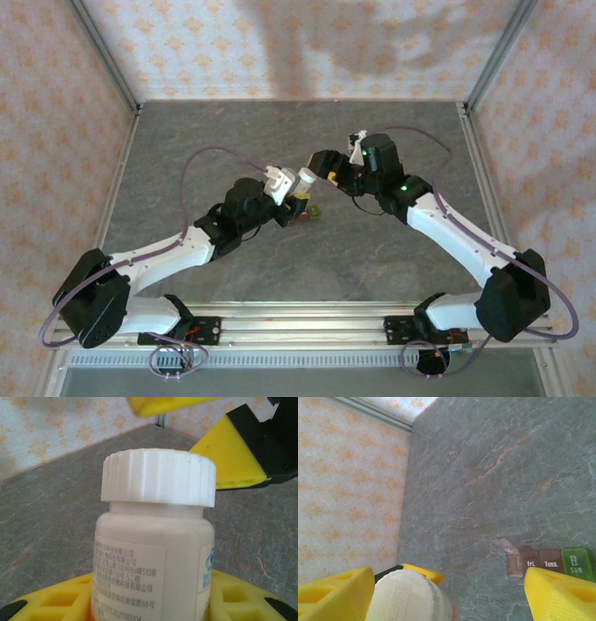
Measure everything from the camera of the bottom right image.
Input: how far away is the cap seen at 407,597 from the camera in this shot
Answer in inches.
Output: The cap seen at 407,597 is at a depth of 4.0 in.
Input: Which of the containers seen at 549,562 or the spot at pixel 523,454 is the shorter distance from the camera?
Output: Between the containers seen at 549,562 and the spot at pixel 523,454, the one closer to the camera is the containers seen at 549,562.
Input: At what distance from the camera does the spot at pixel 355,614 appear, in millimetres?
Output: The camera is separated from the spot at pixel 355,614 by 76 mm.
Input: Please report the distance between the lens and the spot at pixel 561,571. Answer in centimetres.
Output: In this image, the depth of the spot at pixel 561,571 is roughly 23.0 cm.
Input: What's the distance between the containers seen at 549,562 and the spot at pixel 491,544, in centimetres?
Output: The distance separating the containers seen at 549,562 and the spot at pixel 491,544 is roughly 11.9 cm.
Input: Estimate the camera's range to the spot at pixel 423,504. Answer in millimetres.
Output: The spot at pixel 423,504 is at a depth of 579 mm.
